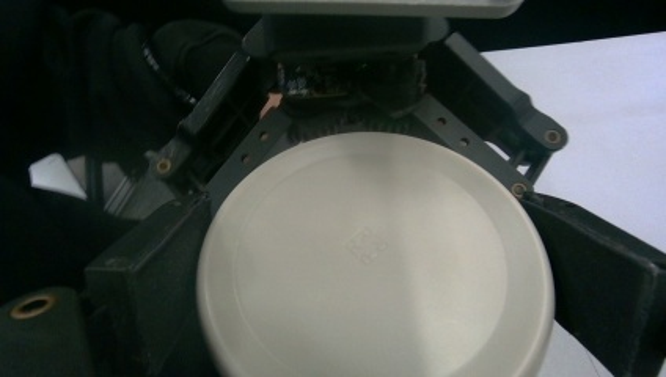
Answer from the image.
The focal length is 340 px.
Could you work out the distance between the spot at x=585, y=217 and the spot at x=272, y=186 in inches? Format: JSON -> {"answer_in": 2.8}
Distance of the spot at x=272, y=186 from the lens in inches? Format: JSON -> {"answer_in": 3.3}
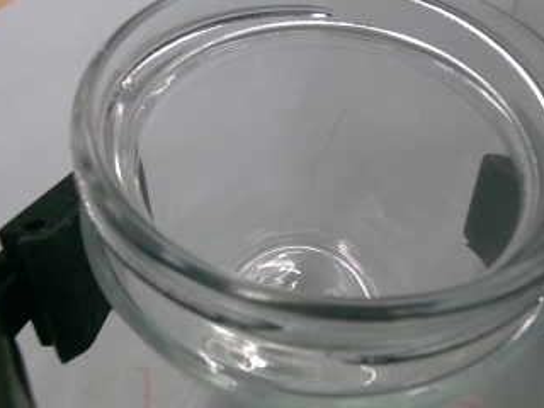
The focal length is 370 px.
Could you work out the distance between the spot at x=509, y=376 and the spot at x=89, y=364 in inches? Format: JSON -> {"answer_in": 7.6}
Distance of the spot at x=509, y=376 from the lens in inches? Format: JSON -> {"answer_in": 6.5}
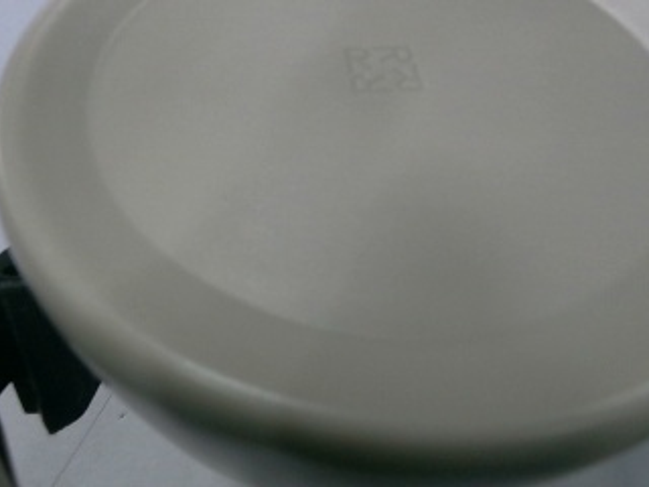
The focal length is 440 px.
Could you work out the distance between the spot at x=112, y=455 and the spot at x=398, y=303 in inches? Format: JSON -> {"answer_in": 5.7}
Distance of the spot at x=331, y=252 from the lens in inches? Format: JSON -> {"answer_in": 2.8}
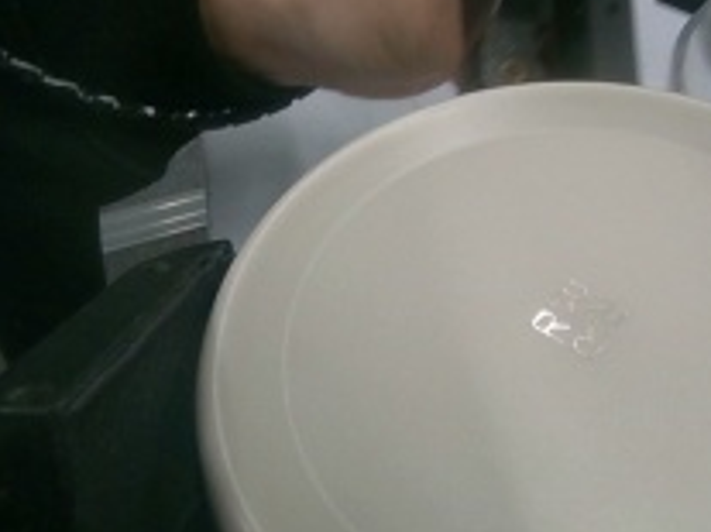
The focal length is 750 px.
Could you work out the distance between the spot at x=163, y=516 and the spot at x=49, y=84 in inches? Format: JSON -> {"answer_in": 8.9}
Distance of the spot at x=49, y=84 from the lens in inches? Format: JSON -> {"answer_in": 10.6}
